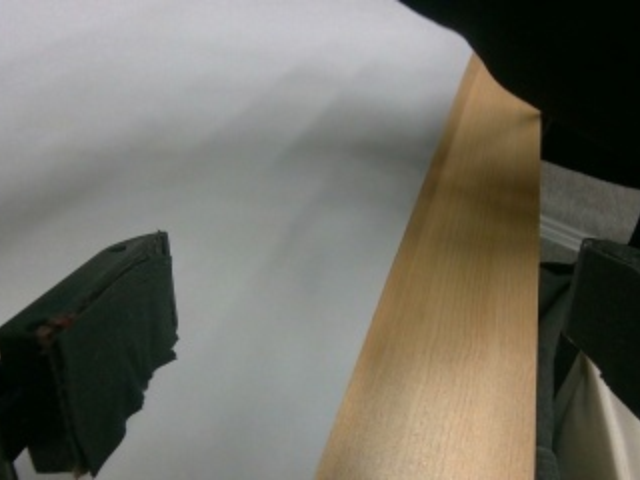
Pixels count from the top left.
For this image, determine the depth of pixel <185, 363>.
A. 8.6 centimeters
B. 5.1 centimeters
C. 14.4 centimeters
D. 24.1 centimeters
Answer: C. 14.4 centimeters
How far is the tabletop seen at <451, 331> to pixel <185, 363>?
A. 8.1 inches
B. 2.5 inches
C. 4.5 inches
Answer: C. 4.5 inches
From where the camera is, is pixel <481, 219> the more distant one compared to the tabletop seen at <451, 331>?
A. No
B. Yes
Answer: B. Yes
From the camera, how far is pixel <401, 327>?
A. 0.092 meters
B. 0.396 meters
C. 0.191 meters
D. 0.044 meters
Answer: C. 0.191 meters
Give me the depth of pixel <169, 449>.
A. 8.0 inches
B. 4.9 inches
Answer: B. 4.9 inches
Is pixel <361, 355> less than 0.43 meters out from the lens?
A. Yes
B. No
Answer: A. Yes
